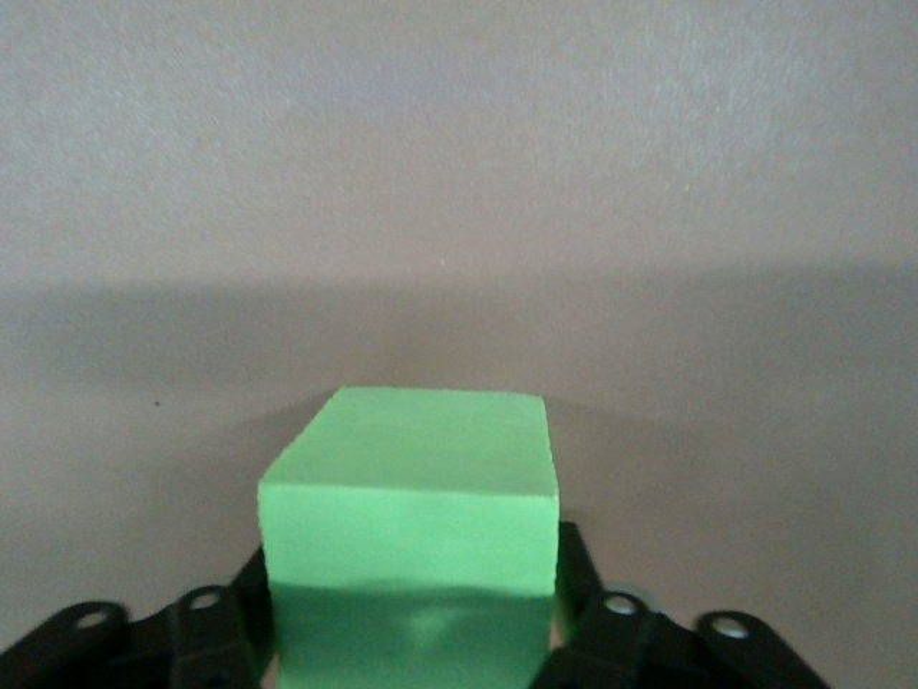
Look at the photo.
Prompt: Point to the bright green block, then give the depth in cm.
Response: column 410, row 503, 10.8 cm

Prompt: Locate the scale and estimate the distance from the camera (cm).
Response: I can't spot any scale.

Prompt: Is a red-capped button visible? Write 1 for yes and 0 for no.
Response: 0

